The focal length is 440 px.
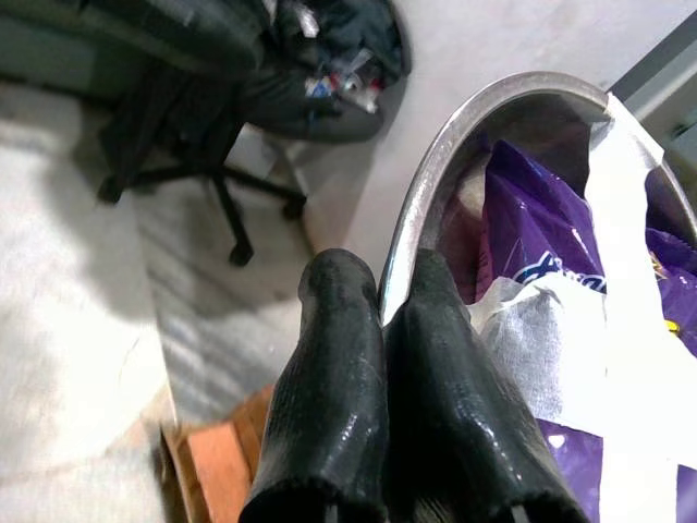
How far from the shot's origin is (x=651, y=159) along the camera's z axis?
14.0cm

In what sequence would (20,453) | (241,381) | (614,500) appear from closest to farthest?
(614,500) → (20,453) → (241,381)

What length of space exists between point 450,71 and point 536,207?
1000mm

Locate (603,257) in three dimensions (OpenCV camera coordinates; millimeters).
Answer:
(70, 0, 118)

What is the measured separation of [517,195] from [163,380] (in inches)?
35.32

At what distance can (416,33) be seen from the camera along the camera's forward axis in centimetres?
109.5

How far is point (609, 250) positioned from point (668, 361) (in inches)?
1.28

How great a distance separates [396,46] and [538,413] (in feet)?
3.626

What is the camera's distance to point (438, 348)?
6.5 centimetres

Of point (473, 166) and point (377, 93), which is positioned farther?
point (377, 93)

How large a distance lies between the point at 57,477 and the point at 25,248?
1.473 feet

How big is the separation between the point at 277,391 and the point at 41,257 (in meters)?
1.019

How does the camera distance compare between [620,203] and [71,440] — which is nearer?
[620,203]

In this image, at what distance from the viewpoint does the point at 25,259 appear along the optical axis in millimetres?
863

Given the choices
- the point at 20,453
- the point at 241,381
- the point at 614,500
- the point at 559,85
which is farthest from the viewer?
the point at 241,381

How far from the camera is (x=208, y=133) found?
82.6cm

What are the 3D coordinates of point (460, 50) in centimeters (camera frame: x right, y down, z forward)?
(25.8, -46.8, 99.1)

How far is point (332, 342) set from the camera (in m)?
0.063

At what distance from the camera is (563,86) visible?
129 millimetres

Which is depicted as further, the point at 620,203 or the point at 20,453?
the point at 20,453

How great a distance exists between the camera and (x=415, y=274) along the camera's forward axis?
0.091 metres

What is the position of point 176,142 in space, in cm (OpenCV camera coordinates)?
(-31.7, -21.4, 81.8)

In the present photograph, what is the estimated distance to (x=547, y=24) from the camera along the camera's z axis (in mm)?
844
